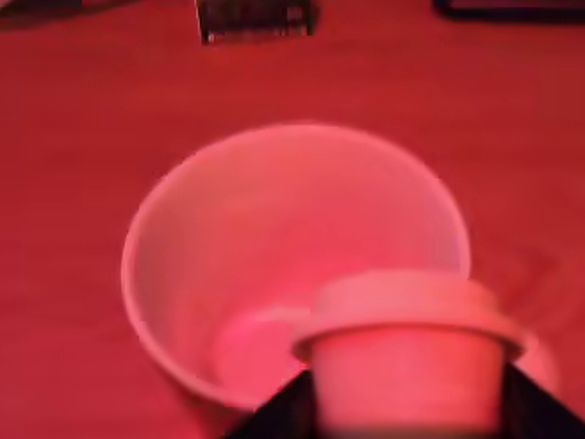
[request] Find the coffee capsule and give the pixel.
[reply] (409, 377)
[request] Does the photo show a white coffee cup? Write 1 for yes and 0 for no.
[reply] 1
